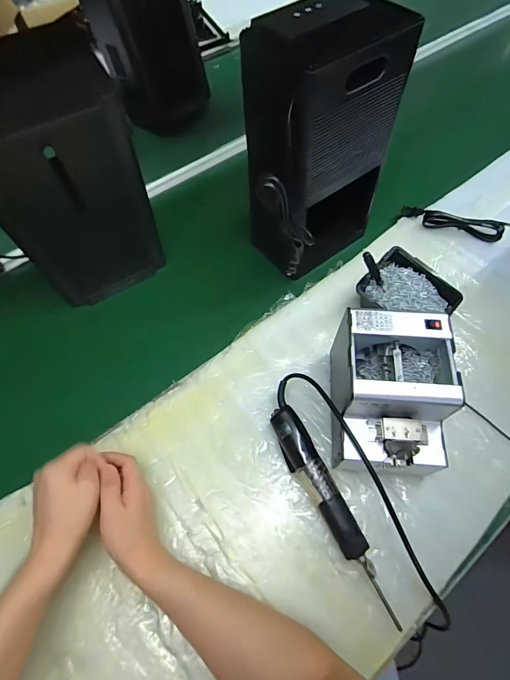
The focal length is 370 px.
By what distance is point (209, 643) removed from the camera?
382mm

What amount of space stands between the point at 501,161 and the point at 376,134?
49.5 cm

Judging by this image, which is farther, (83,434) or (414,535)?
(83,434)

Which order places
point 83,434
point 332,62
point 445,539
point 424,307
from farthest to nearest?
point 83,434
point 424,307
point 445,539
point 332,62

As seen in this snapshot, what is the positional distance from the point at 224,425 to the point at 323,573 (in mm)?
225

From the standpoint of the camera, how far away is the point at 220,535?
477mm

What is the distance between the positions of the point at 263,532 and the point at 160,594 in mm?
140

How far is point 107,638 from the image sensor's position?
16.94 inches

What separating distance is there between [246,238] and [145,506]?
53.0 cm

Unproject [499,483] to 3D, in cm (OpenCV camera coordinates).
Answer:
(33.2, 19.6, 50.4)

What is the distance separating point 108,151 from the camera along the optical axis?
442 mm

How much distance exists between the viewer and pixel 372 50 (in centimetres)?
42.1

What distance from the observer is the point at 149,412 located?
1.838 ft

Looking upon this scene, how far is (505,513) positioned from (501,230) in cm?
51.8

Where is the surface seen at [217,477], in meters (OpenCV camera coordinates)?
(-0.051, 0.189, 0.511)

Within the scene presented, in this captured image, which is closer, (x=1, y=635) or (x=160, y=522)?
(x=1, y=635)

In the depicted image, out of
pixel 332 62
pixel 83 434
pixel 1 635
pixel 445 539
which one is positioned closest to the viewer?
pixel 1 635

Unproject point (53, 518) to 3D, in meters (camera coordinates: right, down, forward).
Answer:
(-0.212, 0.188, 0.389)

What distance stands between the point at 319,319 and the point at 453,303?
0.701 ft

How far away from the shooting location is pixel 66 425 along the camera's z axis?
30.00 inches

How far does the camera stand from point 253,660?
0.368 metres

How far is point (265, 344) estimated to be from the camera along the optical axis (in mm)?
603
